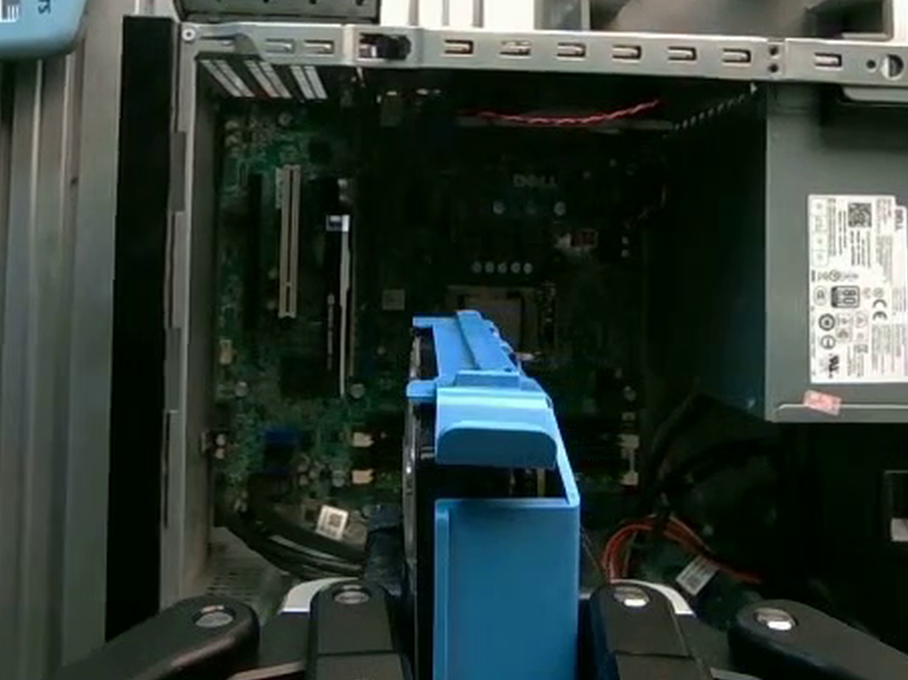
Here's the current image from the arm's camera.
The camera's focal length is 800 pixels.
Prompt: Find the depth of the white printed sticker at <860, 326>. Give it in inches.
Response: 12.8 in

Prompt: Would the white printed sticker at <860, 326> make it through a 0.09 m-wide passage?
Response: yes

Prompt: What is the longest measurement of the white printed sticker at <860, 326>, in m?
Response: 0.077 m

